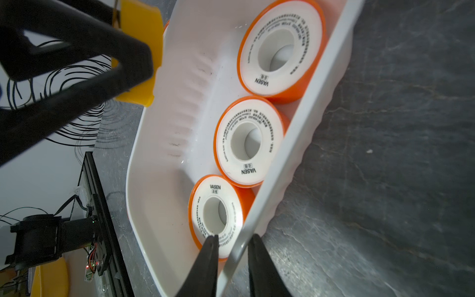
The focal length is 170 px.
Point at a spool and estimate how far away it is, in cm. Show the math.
Location: (220, 203)
Opposite edges: (199, 249), (228, 182)
Apparent size = √((228 - 199)² + (249 - 182)²) = 73 px
Physical size ≈ 6.8 cm
Depth = focal length · physical size / apparent size = 170 · 6.8 / 73 = 15.8 cm
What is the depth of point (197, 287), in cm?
6.0
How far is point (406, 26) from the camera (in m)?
0.105
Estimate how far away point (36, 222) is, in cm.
34.0
